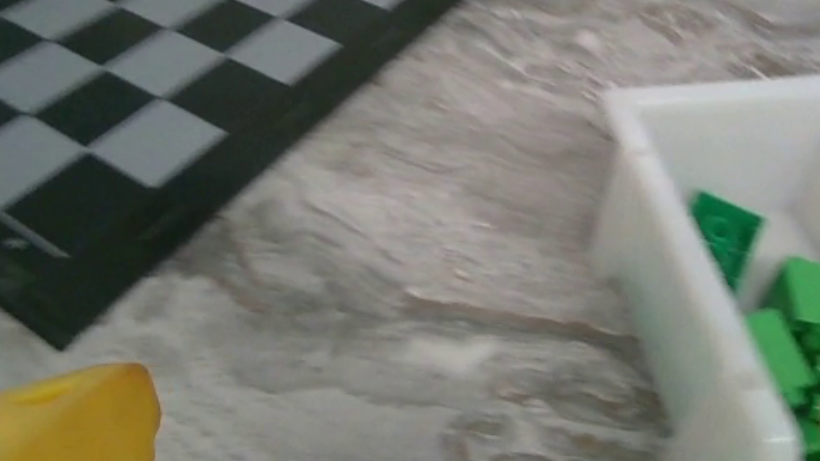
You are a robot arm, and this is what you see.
Please report the distance between the fingertips and the green legos at (x=795, y=311). Report lengths in metres.
0.201
